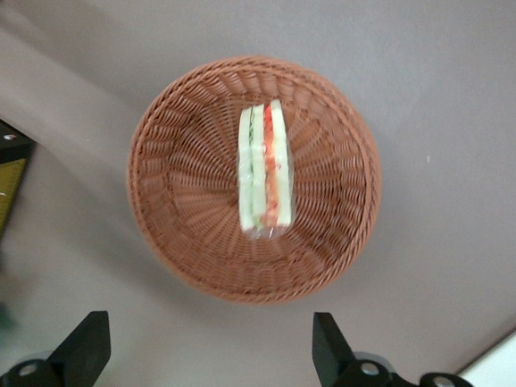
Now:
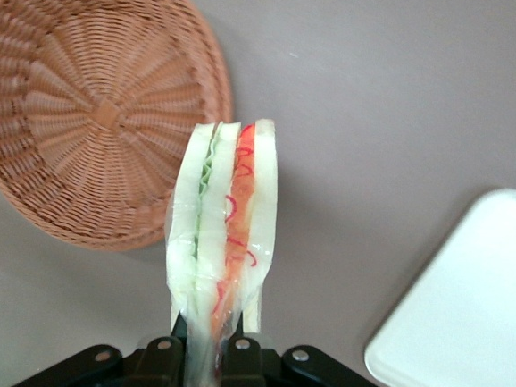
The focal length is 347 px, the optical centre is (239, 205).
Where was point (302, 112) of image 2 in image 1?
[424, 205]
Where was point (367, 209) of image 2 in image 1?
[462, 290]
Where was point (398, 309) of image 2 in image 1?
[470, 370]
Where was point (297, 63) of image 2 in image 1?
[430, 166]
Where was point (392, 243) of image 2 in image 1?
[477, 319]
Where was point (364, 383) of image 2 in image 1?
on the gripper
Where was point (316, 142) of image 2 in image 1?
[431, 231]
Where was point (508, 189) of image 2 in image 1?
out of view
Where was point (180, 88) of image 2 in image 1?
[322, 174]
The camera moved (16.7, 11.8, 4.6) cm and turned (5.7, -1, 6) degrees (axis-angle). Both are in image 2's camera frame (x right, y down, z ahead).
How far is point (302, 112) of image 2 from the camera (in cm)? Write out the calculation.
Same point in image 1: (424, 205)
Lens distortion: small
With the camera's turn undone = (424, 205) rotated by (-5.7, 1, -6) degrees = (433, 220)
Parallax in x = 433 - 302 = 131 px
Pixels from centre = 433 - 239 = 194 px
Depth = (focal length × move right - pixels from centre × move ahead) / parallax = (347 × 16.7 - 194 × 4.6) / 131 = (5794.9 - 892.4) / 131 = 4902.5 / 131 = 37.4 cm
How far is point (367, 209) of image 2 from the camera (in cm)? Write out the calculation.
Same point in image 1: (462, 290)
Lens distortion: small
With the camera's turn undone = (462, 290) rotated by (-5.7, 1, -6) degrees = (487, 303)
Parallax in x = 487 - 367 = 120 px
Pixels from centre = 487 - 239 = 248 px
Depth = (focal length × move right - pixels from centre × move ahead) / parallax = (347 × 16.7 - 248 × 4.6) / 120 = (5794.9 - 1140.8) / 120 = 4654.1 / 120 = 38.8 cm
